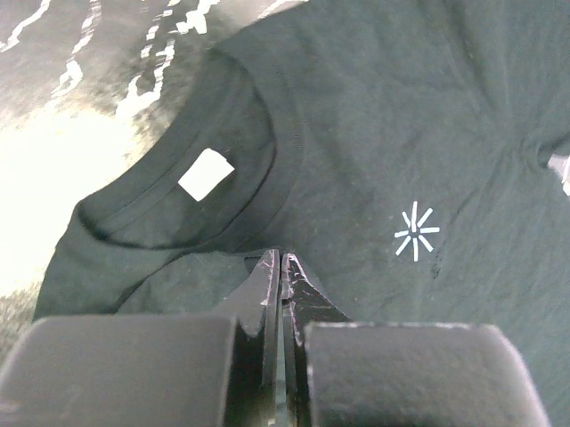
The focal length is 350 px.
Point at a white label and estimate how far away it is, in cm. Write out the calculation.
Location: (210, 168)
Endpoints: (187, 191), (222, 156)
Size in pixels = sqrt((222 - 187)^2 + (191 - 156)^2) = 49 px
Actual size: about 3.5 cm
Distance from the camera = focal length * actual size / size in pixels = 350 * 3.5 / 49 = 25.0 cm
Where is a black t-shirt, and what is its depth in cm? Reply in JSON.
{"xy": [388, 132], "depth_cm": 28.9}
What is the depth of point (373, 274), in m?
0.317
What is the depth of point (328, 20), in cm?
25.2
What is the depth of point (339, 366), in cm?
3.2
